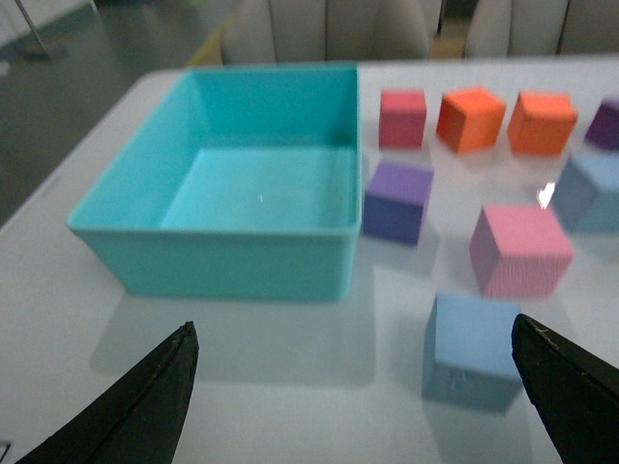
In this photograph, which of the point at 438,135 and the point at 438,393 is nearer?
the point at 438,393

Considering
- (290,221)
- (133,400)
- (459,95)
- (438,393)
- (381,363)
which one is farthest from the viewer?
(459,95)

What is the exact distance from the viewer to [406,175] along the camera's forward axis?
389 mm

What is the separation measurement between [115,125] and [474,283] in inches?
23.80

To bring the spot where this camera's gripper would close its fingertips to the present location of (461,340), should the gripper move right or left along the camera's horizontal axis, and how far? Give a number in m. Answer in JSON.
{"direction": "right", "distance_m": 0.093}

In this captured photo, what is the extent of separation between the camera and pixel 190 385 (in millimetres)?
95

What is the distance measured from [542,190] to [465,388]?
307mm

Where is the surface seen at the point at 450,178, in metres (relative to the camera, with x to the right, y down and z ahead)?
(0.178, -0.075, 0.487)

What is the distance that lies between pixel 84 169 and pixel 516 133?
0.600 m

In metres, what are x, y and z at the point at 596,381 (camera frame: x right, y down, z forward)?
(0.055, 0.028, 0.074)

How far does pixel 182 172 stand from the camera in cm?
50.5

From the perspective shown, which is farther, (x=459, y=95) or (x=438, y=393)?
(x=459, y=95)

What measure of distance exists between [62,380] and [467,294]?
14.44 inches

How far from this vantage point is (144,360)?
8.4 centimetres

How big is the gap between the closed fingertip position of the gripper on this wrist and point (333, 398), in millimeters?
224

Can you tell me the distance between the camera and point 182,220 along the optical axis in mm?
456

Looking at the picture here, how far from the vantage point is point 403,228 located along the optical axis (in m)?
0.388

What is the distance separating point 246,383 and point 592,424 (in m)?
0.274

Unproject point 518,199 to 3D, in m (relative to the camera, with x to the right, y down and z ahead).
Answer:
(0.247, -0.045, 0.452)

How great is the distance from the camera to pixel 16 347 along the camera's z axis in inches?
13.82

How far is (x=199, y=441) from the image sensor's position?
11.17 inches

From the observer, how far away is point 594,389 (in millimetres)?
74

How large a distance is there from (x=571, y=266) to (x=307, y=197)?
0.288 m

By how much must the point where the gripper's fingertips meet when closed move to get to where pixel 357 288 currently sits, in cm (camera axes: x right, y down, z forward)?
(3.8, 2.8, 27.2)

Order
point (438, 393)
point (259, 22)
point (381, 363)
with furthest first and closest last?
point (259, 22) > point (381, 363) > point (438, 393)

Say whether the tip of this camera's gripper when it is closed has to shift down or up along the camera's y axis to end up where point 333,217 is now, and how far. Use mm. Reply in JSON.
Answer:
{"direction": "up", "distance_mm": 44}
